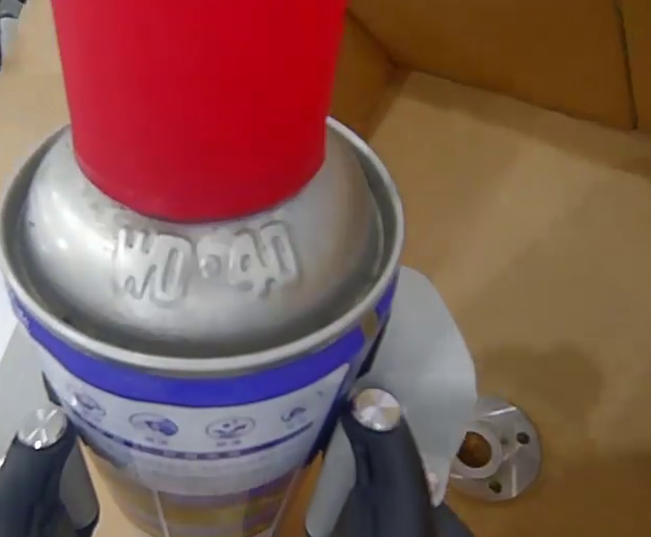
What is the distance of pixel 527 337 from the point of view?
28.7 centimetres

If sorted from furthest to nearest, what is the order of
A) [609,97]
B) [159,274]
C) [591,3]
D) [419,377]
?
1. [609,97]
2. [591,3]
3. [419,377]
4. [159,274]

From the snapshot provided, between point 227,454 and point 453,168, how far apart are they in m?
0.278

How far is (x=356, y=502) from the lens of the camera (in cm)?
7.9

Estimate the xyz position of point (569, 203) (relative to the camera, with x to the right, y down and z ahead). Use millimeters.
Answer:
(126, -33, 289)

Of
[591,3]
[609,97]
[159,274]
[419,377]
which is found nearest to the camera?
[159,274]

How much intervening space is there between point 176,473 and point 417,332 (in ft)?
0.180

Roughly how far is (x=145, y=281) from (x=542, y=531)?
0.273 metres

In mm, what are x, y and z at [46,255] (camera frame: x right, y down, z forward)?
(-39, -2, 64)

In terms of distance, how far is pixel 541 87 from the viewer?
280 mm

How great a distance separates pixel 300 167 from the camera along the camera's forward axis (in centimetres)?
6.6

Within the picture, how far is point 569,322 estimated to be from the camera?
279mm

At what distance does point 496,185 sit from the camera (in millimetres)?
311

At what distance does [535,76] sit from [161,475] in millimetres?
263

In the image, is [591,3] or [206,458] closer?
[206,458]

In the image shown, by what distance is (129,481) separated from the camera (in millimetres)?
90

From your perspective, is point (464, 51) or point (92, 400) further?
point (464, 51)

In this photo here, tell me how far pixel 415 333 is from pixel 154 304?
0.060m

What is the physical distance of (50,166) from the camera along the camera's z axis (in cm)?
6.9

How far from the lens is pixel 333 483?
0.087m

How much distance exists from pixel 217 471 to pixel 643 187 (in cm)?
26.9

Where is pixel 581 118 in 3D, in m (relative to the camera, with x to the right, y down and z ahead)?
(0.134, -0.079, 0.294)

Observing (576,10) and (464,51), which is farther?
(464,51)
